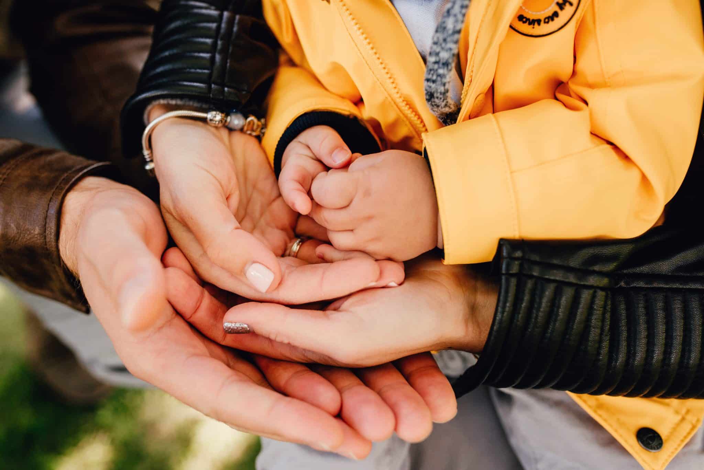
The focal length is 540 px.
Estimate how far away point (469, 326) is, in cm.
23.8
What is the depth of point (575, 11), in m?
0.211
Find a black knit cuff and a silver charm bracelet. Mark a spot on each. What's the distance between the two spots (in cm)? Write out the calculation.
Black knit cuff: at (334, 122), depth ≈ 26.8 cm
Silver charm bracelet: at (209, 118), depth ≈ 27.5 cm
Difference in the image plane ≈ 6.5 cm
Depth difference = 27.5 − 26.8 = 0.7 cm
Total distance = √(difference in the image plane² + depth difference²) = √(6.5² + 0.7²) = 6.5 cm
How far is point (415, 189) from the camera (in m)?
0.230
